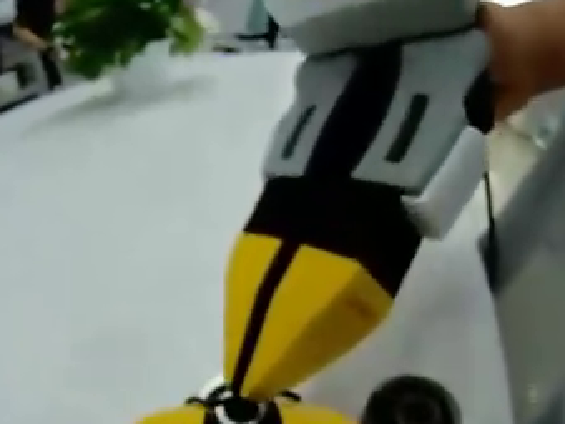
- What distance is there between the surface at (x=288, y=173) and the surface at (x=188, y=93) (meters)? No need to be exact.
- 0.70 m.
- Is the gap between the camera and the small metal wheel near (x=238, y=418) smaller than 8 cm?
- No.
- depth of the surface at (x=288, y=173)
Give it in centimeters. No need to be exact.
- 12 cm.
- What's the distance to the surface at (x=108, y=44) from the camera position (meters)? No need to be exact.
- 0.61 m.
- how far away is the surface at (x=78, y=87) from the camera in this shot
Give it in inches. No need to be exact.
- 43 in.
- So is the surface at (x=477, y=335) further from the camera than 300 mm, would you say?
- No.
